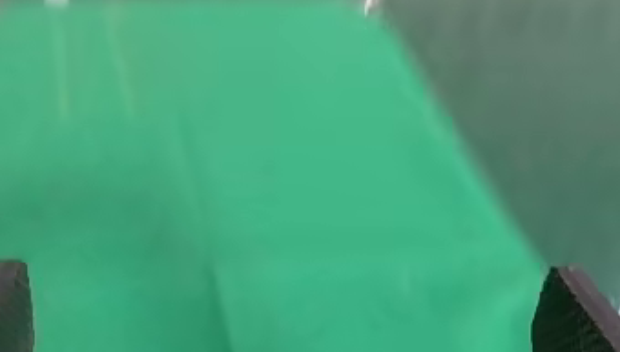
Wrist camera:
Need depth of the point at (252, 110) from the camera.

Roughly 88.3 cm

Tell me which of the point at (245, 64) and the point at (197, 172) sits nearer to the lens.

The point at (197, 172)

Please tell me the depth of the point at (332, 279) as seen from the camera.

Roughly 71.4 cm

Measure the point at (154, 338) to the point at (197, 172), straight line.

Roughly 20.5 cm

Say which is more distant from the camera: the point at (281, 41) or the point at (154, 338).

The point at (281, 41)

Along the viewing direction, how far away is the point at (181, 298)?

Roughly 68.6 cm

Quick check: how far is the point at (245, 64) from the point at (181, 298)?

Roughly 35.1 cm

